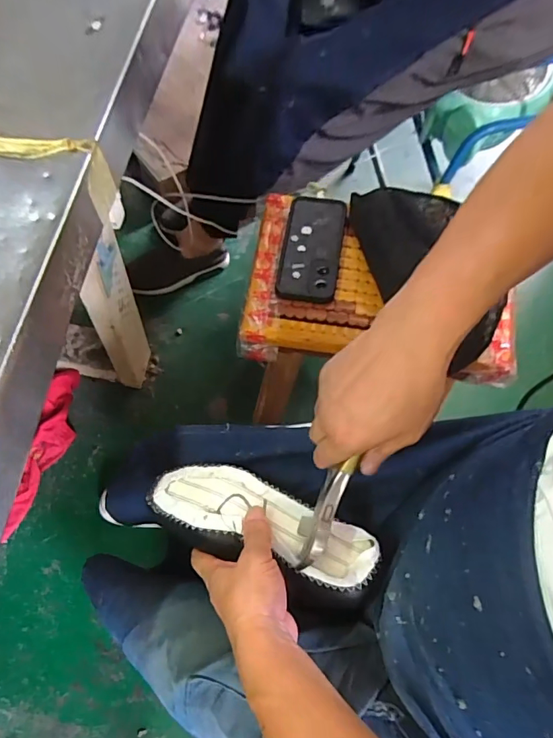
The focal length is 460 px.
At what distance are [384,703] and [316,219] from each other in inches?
23.88

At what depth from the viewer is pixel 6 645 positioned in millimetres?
773

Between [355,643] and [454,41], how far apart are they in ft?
2.706

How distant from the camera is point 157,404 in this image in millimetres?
1086

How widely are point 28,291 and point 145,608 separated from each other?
0.330m

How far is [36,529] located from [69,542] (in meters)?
0.082

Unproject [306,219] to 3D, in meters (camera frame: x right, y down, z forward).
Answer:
(0.030, -0.186, 0.725)

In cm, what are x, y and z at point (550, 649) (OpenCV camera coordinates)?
(14.5, 15.4, 23.9)

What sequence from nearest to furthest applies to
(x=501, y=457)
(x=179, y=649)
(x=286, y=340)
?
(x=501, y=457) < (x=179, y=649) < (x=286, y=340)

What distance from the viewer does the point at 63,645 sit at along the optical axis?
0.780 metres

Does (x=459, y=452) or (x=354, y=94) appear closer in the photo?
(x=459, y=452)

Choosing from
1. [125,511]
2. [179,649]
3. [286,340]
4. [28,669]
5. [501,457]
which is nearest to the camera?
[501,457]

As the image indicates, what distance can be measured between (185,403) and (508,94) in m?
0.860

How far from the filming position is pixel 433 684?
0.308 m

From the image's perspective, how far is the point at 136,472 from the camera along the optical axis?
1.689 ft

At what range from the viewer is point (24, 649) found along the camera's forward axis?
2.536 ft

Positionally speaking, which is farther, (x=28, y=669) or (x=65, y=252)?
(x=28, y=669)

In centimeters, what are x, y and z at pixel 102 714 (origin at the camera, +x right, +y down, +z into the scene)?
(-33.8, 67.2, 72.0)

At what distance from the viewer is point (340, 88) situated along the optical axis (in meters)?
0.824

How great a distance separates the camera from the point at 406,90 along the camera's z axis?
88.7 cm

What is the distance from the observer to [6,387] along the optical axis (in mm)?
315

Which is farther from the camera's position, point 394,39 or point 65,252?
point 394,39

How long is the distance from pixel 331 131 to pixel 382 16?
14.7cm
